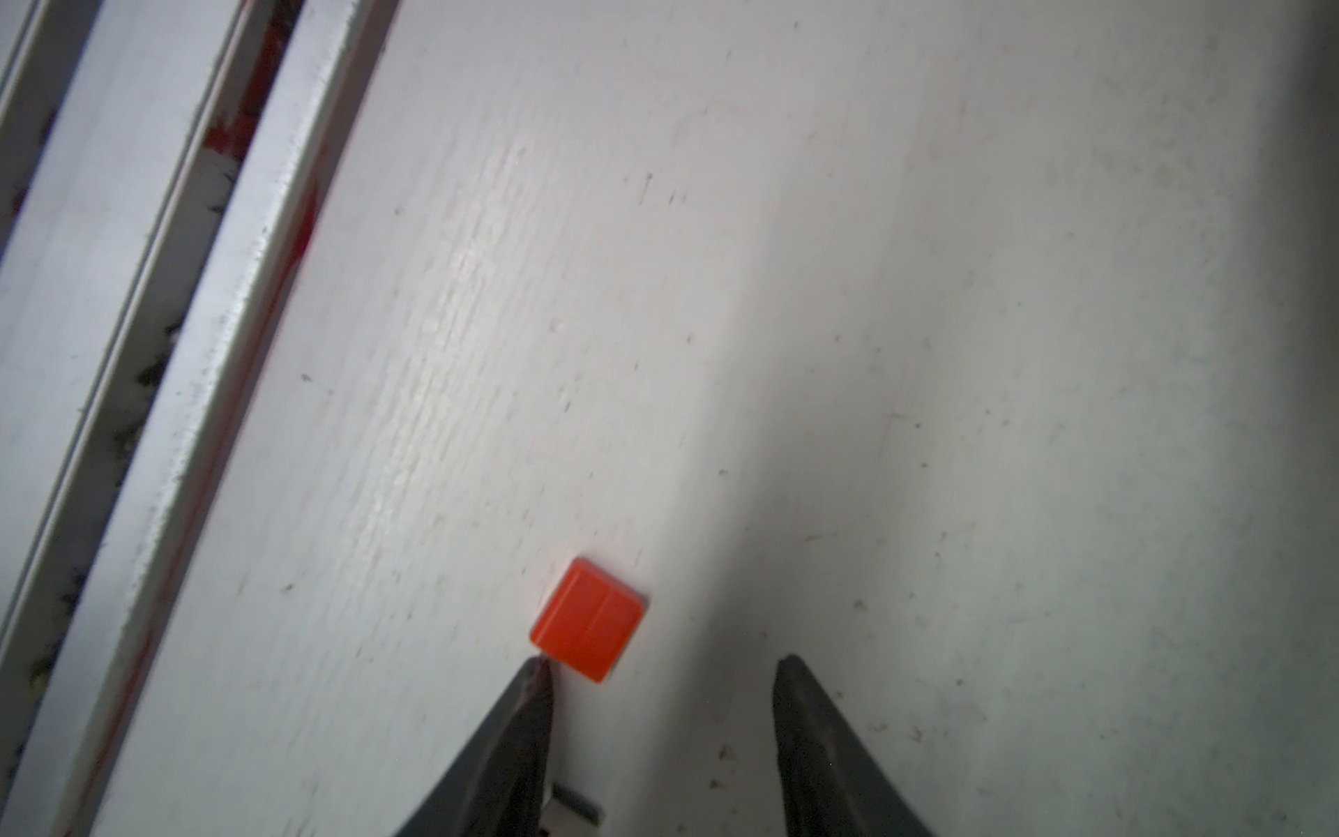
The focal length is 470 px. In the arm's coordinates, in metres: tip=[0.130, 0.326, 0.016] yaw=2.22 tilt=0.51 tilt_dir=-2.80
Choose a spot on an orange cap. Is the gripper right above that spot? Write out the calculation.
Orange cap: pixel (587, 619)
Going straight down, the gripper lands at: (663, 666)
Error right in the image ≈ -0.016 m
Error up in the image ≈ 0.013 m
Image right, in the arm's axes = (cos(yaw), sin(yaw)) = (cos(2.22), sin(2.22)) = (-0.605, 0.797)
Image up, in the arm's axes = (-sin(yaw), cos(yaw)) = (-0.797, -0.605)
Move = error right * image right + error up * image up = -0.016 * (-0.605, 0.797) + 0.013 * (-0.797, -0.605) = (-0.001, -0.021) m
Target = tip + move = (0.130, 0.326) + (-0.001, -0.021) = (0.129, 0.305) m
Length of the move = sqrt((-0.001)^2 + (-0.021)^2) = 0.021 m
Lined up (within 0.02 m)? 0.021 >= 0.02, so no
